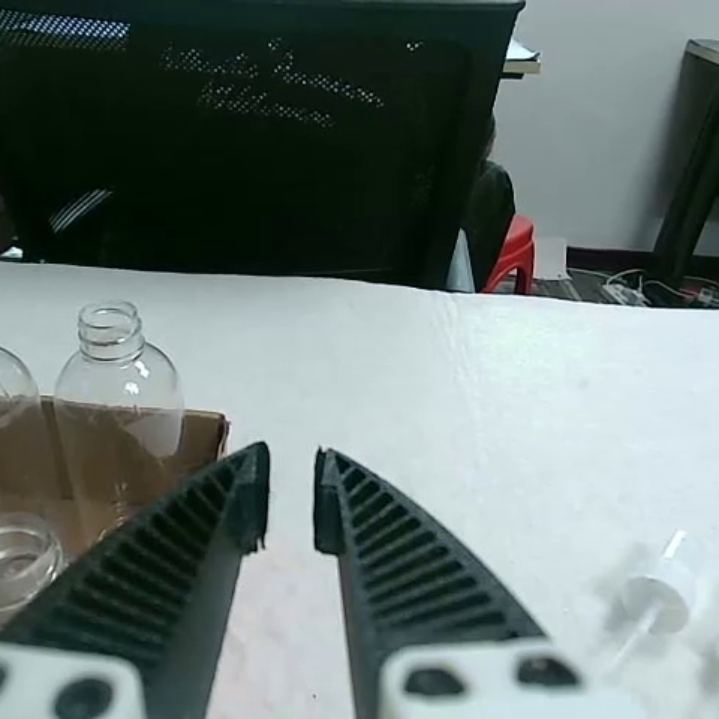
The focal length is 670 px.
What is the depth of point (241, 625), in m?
0.252
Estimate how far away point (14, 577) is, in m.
0.130
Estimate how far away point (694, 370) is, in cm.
41.8
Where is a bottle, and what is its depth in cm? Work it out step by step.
Location: (120, 408)
Edges: (58, 429), (183, 403)
Size in the image = √((183 − 58)² + (429 − 403)²) = 128 px
Real size ≈ 4.1 cm
Distance from the camera = focal length × real size ÷ size in the image = 670 × 4.1 ÷ 128 = 21.5 cm
